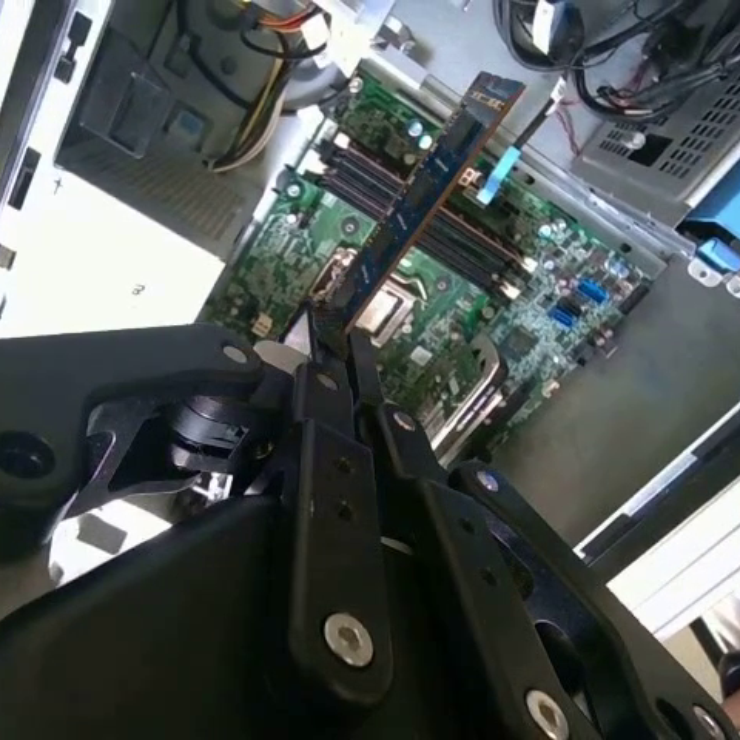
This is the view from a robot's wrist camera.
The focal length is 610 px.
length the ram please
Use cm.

7.1 cm

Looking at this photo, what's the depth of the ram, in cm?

15.5 cm

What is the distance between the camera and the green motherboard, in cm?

42.2 cm

